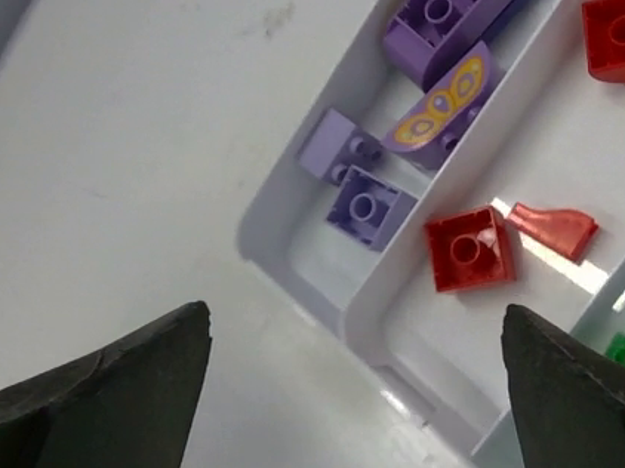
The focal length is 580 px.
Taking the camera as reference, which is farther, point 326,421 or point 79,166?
point 79,166

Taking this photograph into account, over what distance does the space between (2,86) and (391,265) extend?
1.376ft

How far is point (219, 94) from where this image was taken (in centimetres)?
37.7

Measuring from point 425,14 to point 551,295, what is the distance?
0.454ft

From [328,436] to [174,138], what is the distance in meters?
0.216

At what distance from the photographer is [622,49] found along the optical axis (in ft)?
0.726

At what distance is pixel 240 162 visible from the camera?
35.9 cm

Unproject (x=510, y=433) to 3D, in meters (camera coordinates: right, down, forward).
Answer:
(0.083, 0.084, 0.236)

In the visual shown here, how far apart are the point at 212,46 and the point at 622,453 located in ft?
1.196

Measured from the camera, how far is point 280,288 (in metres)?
0.284

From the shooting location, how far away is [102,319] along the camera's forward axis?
1.328 feet

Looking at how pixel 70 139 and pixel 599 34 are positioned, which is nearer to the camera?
pixel 599 34

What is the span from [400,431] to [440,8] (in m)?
0.201

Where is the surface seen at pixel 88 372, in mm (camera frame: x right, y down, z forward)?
(-38, 23, 102)

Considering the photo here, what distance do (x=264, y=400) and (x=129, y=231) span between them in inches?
6.15

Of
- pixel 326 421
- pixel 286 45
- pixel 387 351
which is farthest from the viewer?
pixel 286 45

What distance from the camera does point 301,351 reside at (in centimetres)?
31.4

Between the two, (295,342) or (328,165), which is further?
(295,342)

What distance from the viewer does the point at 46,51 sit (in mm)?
492

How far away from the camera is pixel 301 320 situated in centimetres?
31.7

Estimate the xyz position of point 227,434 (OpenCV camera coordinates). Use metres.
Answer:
(-0.048, 0.113, 0.333)

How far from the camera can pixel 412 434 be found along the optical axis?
0.892 ft

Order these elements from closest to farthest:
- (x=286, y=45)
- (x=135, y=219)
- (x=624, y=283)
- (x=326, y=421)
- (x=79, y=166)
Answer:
(x=624, y=283) → (x=326, y=421) → (x=286, y=45) → (x=135, y=219) → (x=79, y=166)
